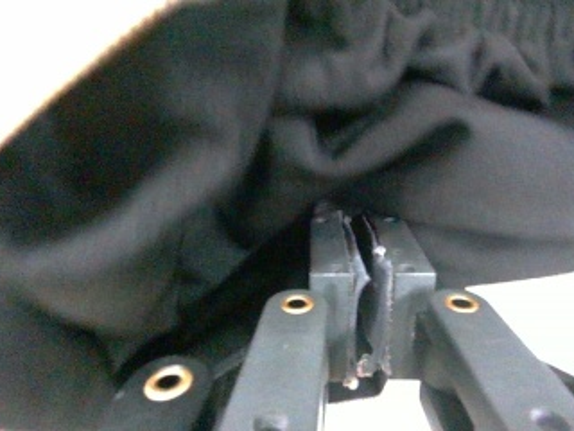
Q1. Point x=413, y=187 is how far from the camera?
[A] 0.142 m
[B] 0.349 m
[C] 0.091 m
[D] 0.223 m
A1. C

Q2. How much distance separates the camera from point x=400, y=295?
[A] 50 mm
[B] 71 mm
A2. B

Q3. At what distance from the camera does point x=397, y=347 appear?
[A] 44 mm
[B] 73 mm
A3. B

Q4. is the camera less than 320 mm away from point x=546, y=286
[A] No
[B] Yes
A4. B

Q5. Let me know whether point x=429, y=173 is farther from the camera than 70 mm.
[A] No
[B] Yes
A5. B

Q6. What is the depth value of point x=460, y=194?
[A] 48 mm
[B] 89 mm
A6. B

